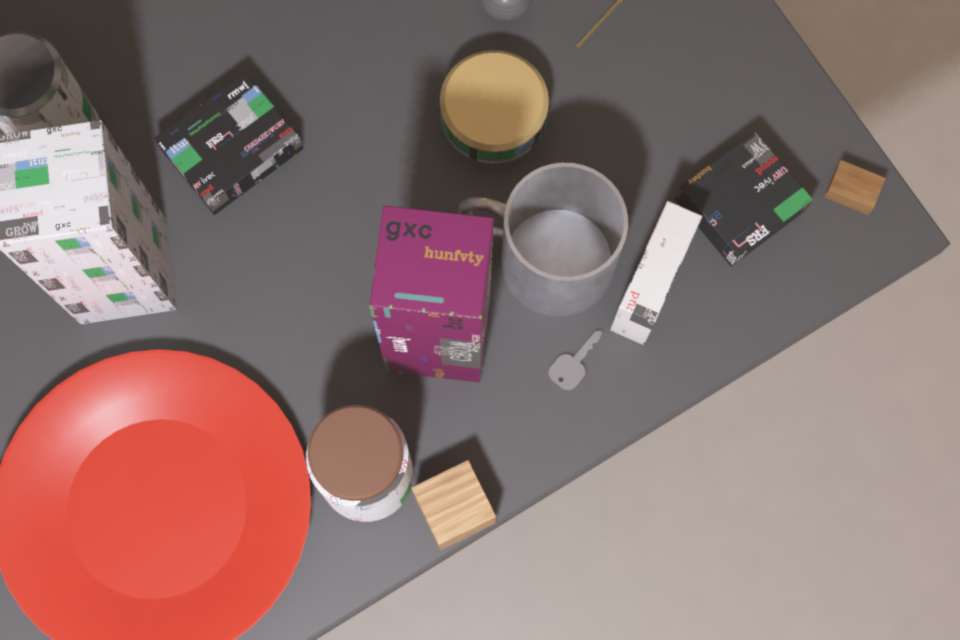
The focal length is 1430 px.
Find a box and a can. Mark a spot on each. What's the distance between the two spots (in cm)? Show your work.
Box: pixel (229, 143), depth ≈ 111.1 cm
Can: pixel (494, 106), depth ≈ 111.4 cm
Gap in the image plane ≈ 20.8 cm
Depth gap = 111.4 − 111.1 = 0.3 cm
Straight-line distance = √(gap in the image plane² + depth gap²) = √(20.8² + 0.3²) = 20.8 cm
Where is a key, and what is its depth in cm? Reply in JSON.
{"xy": [572, 366], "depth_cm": 109.5}
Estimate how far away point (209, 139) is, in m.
1.112
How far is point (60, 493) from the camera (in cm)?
106.6
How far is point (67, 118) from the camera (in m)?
1.063
